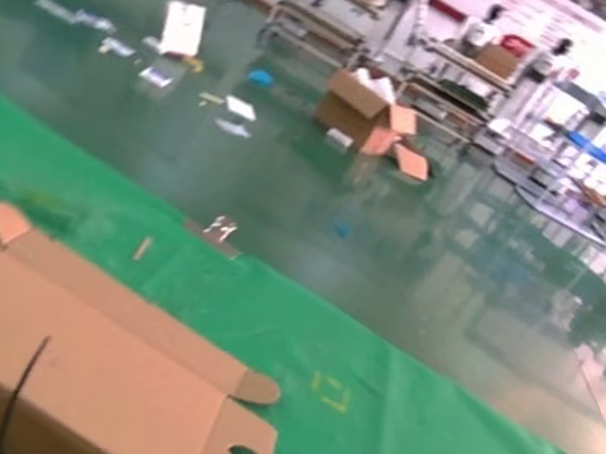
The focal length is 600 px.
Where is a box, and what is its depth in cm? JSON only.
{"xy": [352, 109], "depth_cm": 422.7}
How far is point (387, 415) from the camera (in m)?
0.588
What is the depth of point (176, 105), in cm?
362.8
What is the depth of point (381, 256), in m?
3.311
